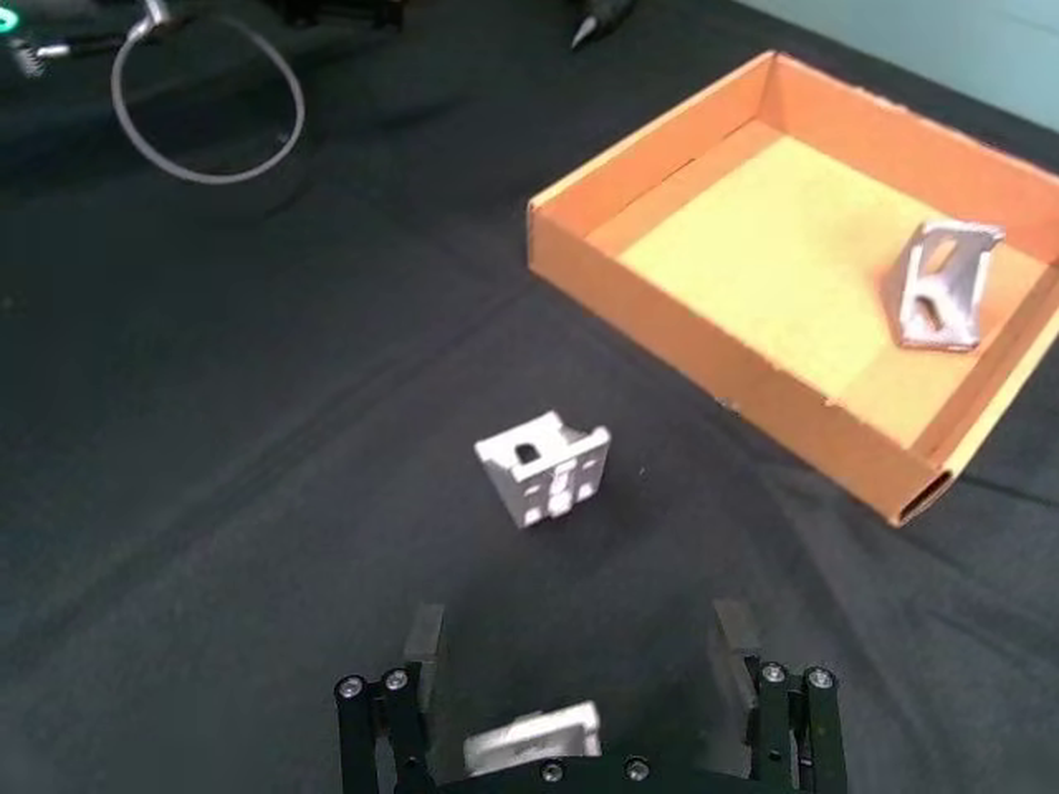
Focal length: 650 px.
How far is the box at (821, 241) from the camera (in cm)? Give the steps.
Actual size ~ 20.2 cm
Edge pixels: (651, 122), (1023, 384)
Size in pixels = sqrt((1023 - 651)**2 + (384 - 122)**2) = 455 px
Depth = focal length * actual size / size in pixels = 650 * 20.2 / 455 = 28.9 cm
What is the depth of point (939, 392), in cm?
28.4
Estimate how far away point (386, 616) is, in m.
0.224
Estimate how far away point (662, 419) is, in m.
0.274
